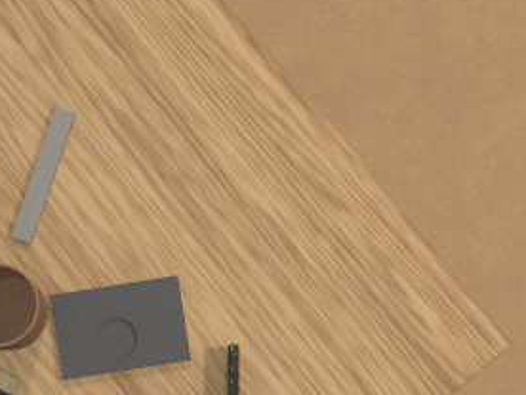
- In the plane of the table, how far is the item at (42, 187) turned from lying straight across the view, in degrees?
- approx. 73°
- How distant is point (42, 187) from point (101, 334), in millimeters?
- approx. 156 mm
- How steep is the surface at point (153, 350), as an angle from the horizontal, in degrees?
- approx. 0°
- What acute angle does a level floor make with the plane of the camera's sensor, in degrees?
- approx. 11°
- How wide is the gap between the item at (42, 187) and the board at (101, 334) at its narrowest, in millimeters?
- approx. 55 mm
